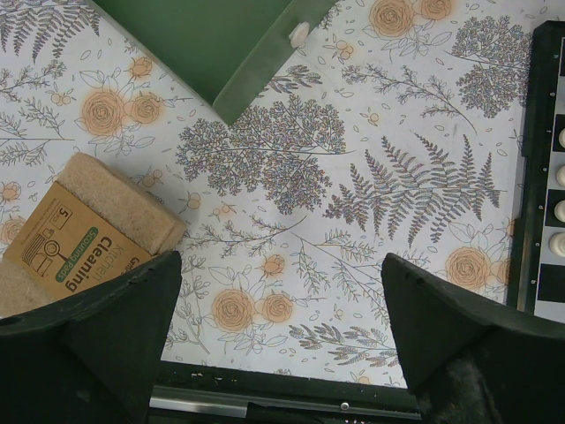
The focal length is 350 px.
Q: How far is the brown paper label near x=65, y=246 from the end effector fingertips? Round it. Tell me briefly.
A: Distance is 20 centimetres.
Q: Is the gripper pointing at the green tray near x=226, y=48 tightly enough, meaning within 2.2 centimetres? Return a boolean.
A: False
Q: Forward distance along the gripper's axis, fingertips to the green tray near x=226, y=48? Round it. Tell me briefly.
A: About 24 centimetres, forward only.
